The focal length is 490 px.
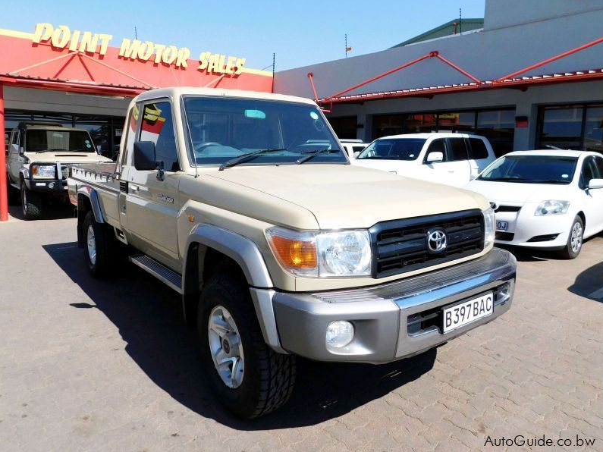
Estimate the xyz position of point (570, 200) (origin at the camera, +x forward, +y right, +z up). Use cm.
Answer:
(699, 381, 36)

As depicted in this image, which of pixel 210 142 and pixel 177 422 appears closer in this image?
pixel 177 422

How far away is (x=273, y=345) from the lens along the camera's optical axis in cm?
255

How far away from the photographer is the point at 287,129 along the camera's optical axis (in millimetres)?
4168

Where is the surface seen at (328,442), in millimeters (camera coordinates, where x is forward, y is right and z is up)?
(2785, 154, -1221)

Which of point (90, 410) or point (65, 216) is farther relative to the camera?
point (65, 216)

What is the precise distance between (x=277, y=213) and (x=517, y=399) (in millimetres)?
2077

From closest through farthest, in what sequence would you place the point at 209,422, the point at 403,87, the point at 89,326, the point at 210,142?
1. the point at 209,422
2. the point at 210,142
3. the point at 89,326
4. the point at 403,87

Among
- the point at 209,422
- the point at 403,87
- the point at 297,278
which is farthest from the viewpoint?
the point at 403,87

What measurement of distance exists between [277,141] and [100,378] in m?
2.21

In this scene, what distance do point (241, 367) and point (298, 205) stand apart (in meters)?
1.04

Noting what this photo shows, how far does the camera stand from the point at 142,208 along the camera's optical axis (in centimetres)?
424

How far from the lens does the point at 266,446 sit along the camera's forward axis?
2.74m

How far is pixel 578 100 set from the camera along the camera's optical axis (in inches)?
436

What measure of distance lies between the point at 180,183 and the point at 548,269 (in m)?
5.24

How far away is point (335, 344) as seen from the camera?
2.50 m

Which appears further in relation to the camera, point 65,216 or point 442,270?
point 65,216

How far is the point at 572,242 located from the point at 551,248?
0.47 metres

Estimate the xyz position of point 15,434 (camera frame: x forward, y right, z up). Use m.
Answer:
(2.82, -1.63, -1.19)

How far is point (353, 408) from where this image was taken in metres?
3.16

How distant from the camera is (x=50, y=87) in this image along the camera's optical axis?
1057cm

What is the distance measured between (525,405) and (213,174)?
8.42 ft

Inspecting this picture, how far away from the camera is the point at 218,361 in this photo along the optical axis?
3118 millimetres
